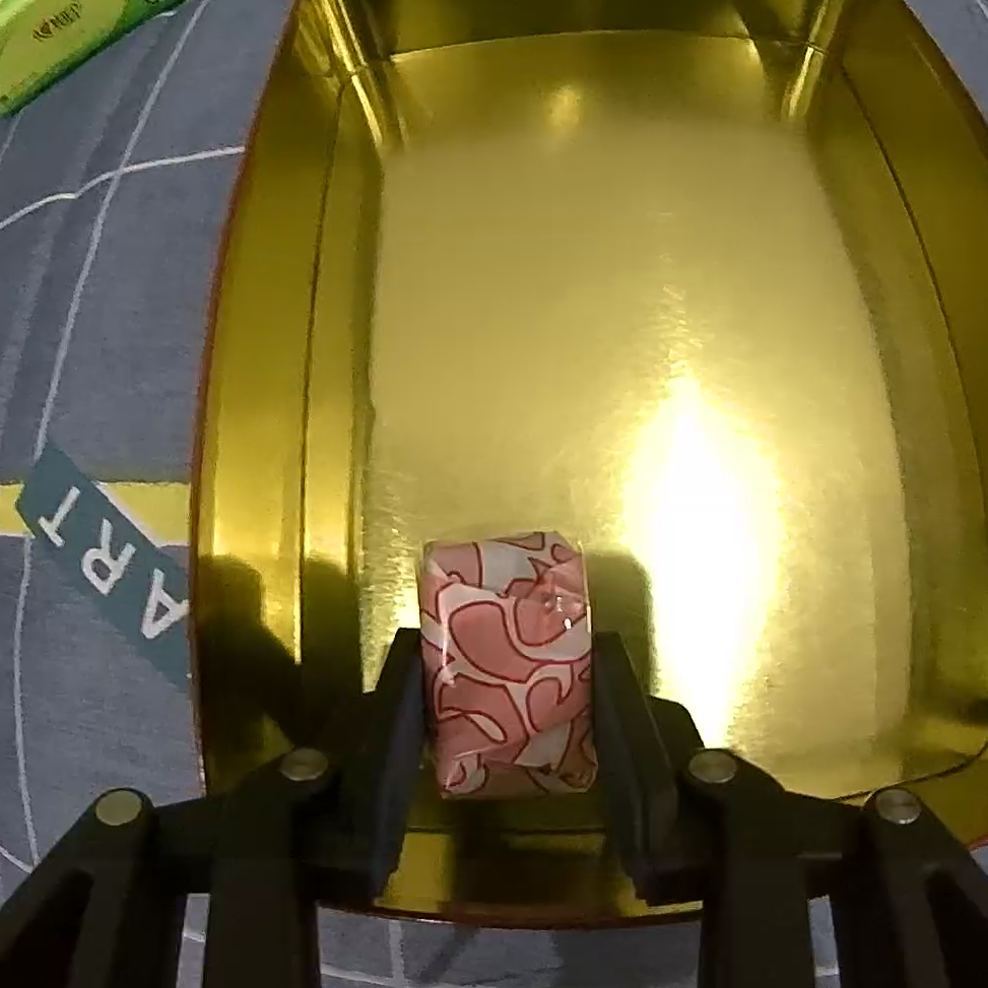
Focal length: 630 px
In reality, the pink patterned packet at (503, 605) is 2.9 centimeters wide.
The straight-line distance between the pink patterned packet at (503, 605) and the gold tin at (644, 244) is 10.1 centimeters.
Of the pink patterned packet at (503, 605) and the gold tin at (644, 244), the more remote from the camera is the gold tin.
